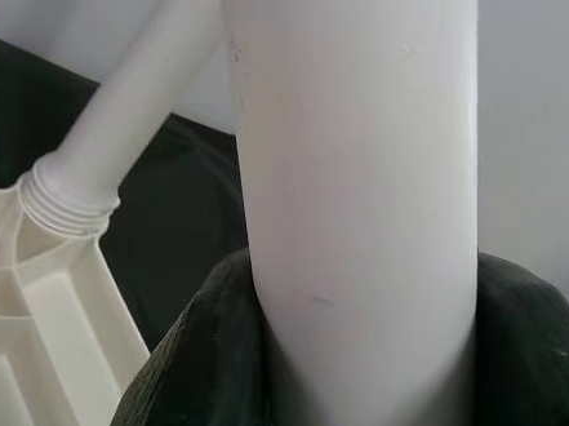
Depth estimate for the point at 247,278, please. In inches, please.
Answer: It's roughly 3.1 inches from the lens.
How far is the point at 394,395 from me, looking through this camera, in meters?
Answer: Roughly 0.067 meters.
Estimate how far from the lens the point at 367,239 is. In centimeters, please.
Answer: It's 6.4 centimeters away.
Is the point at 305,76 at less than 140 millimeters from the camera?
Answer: Yes.
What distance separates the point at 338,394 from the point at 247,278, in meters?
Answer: approx 0.022 meters
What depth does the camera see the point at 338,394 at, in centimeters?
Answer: About 6.8 centimeters.
